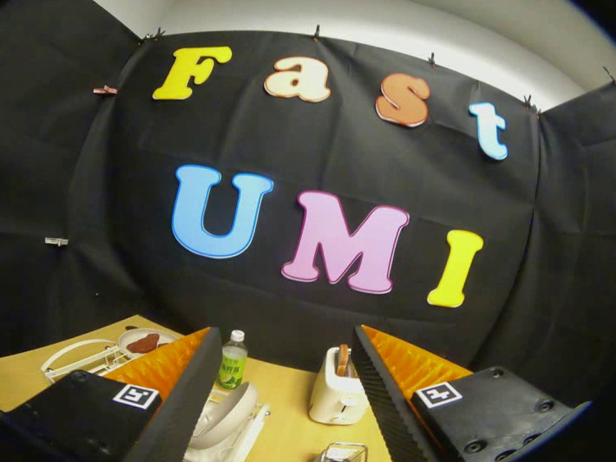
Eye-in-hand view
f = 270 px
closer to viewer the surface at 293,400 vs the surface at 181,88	surface at 293,400
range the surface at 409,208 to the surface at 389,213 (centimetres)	7.8
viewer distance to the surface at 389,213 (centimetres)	82.7
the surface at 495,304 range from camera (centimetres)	84.3
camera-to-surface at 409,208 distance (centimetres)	83.4
